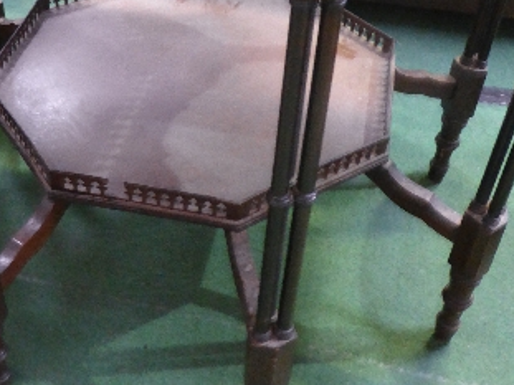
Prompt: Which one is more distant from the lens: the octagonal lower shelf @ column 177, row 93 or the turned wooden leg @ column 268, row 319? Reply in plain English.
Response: Probably the octagonal lower shelf.

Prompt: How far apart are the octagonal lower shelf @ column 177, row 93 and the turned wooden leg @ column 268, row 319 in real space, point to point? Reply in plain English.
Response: Just about 345 mm.

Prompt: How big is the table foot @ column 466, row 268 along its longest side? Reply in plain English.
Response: I'd put the table foot @ column 466, row 268 at 144 mm.

